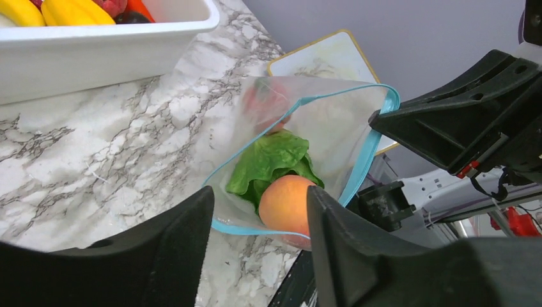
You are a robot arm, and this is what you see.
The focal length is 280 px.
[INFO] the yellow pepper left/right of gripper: Left
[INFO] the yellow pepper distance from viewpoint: 368 millimeters
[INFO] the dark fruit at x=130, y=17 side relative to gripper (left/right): Left
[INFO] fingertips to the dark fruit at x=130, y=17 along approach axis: 364 millimeters
